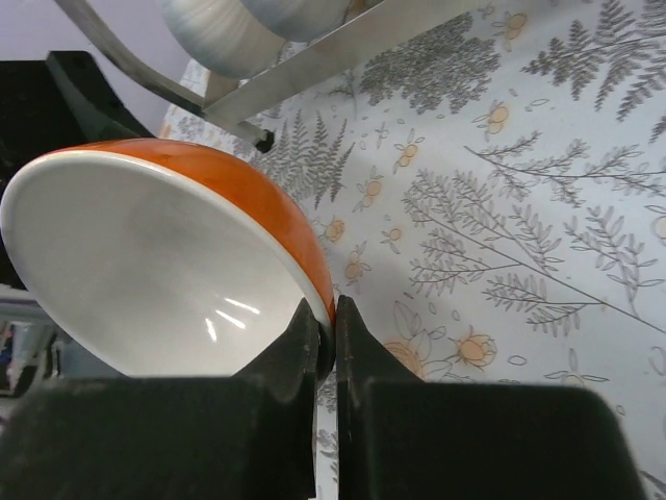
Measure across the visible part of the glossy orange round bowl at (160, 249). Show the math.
Physical span ≈ 10.7 cm
Edge pixels: (11, 260), (322, 253)
Span in pixels = sqrt((322 - 11)^2 + (260 - 253)^2) = 311 px
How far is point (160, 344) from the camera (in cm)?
17.5
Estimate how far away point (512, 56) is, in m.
0.24
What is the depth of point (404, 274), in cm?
25.6
